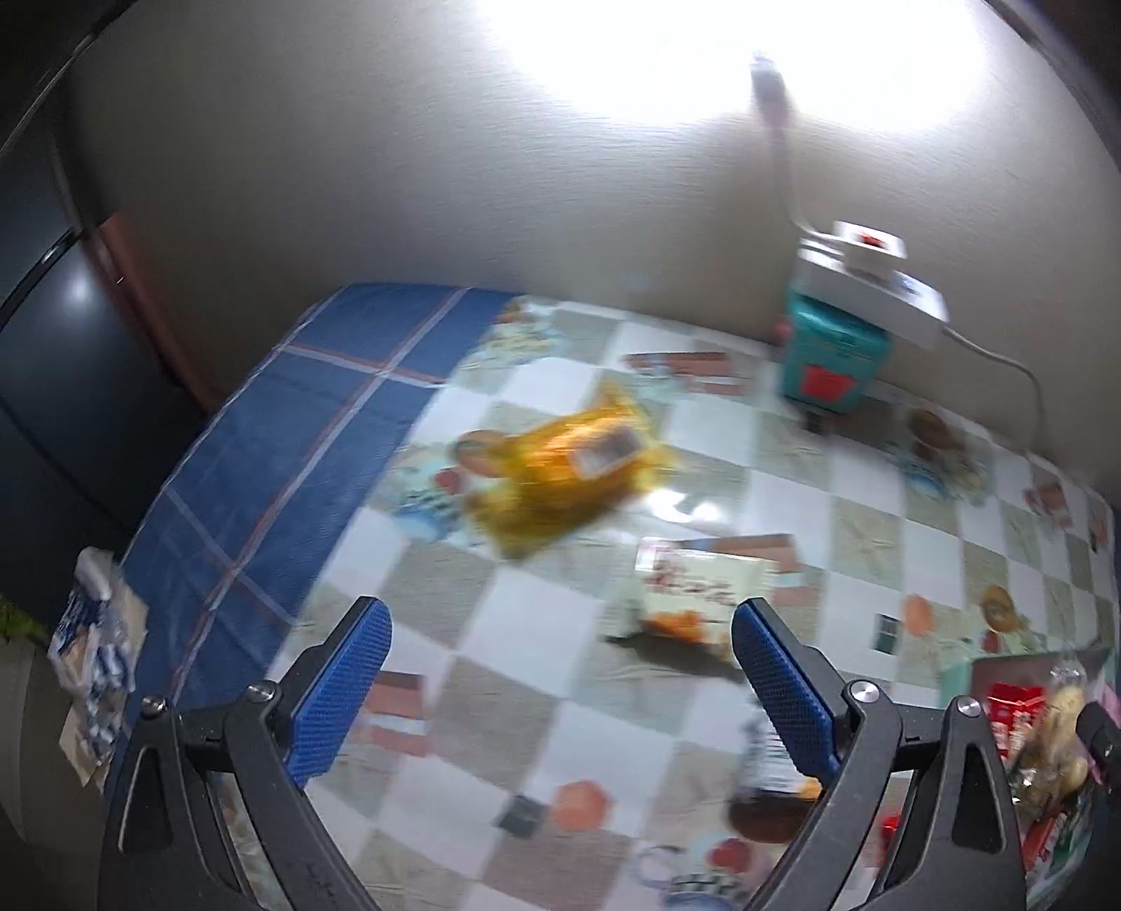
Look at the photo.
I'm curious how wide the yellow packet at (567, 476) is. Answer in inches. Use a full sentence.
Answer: To fit around the yellow packet at (567, 476), the fingers should spread 2.6 in.
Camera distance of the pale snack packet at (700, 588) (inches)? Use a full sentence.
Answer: The pale snack packet at (700, 588) has a depth from the camera of 8.6 in.
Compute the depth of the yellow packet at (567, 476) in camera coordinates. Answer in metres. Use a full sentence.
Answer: In camera coordinates, the yellow packet at (567, 476) has a depth of 0.249 m.
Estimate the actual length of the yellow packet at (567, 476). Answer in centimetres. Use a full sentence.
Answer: The estimated length of the yellow packet at (567, 476) is 12.8 cm.
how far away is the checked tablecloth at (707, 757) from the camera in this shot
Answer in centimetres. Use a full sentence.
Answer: The range from the camera to the checked tablecloth at (707, 757) is 18.3 cm.
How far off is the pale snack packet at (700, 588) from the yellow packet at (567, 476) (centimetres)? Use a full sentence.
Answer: The straight-line distance between the yellow packet at (567, 476) and the pale snack packet at (700, 588) is 9.9 cm.
